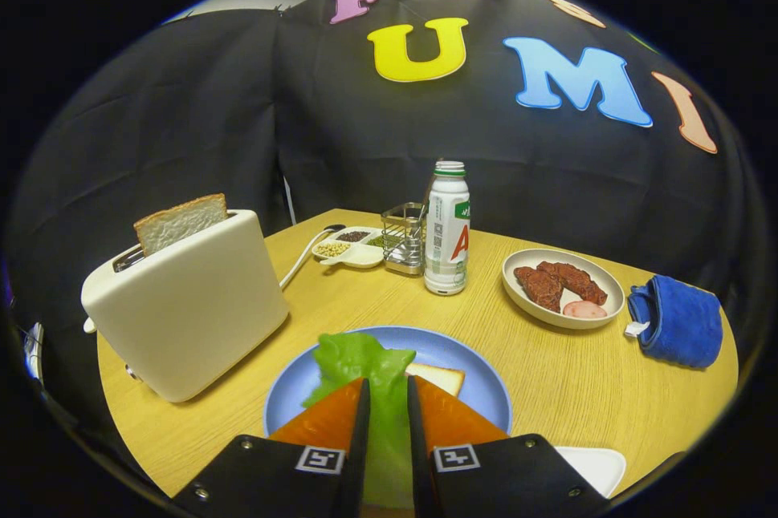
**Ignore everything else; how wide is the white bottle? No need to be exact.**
Maybe 6 centimeters.

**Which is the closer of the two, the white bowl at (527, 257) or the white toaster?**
The white toaster is closer to the camera.

